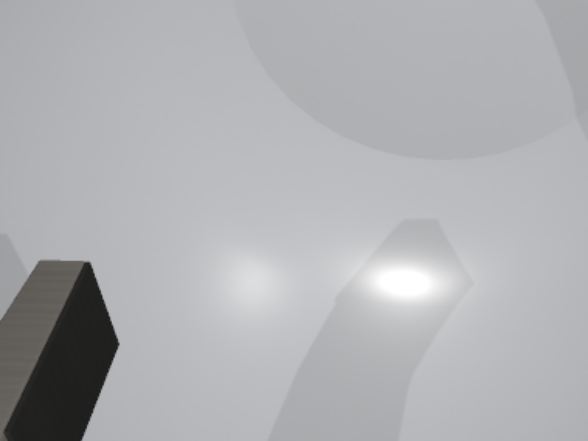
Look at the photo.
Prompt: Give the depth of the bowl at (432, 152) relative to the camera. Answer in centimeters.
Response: 16.1

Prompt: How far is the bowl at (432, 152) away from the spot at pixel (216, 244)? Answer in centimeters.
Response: 4.5

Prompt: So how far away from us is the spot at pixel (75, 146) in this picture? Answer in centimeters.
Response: 14.8

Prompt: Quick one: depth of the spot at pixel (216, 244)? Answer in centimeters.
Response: 16.4

